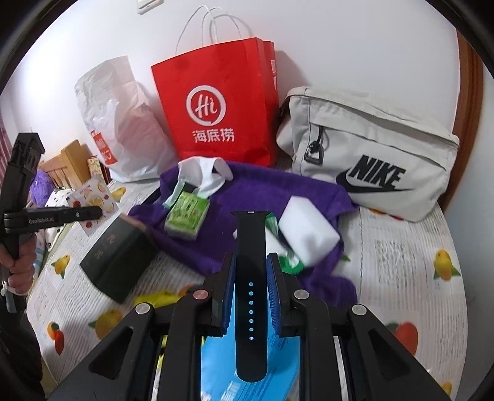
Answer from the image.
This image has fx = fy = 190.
The width across the white sponge at (307, 231) works out to 6 centimeters.
The estimated distance from the blue tissue pack at (283, 368) to the red paper bag at (218, 92) is 39 centimeters.
Comparing how far the blue tissue pack and the white sponge at (307, 231) are from the camera, the nearer is the blue tissue pack.
The camera is separated from the red paper bag by 29 centimeters.
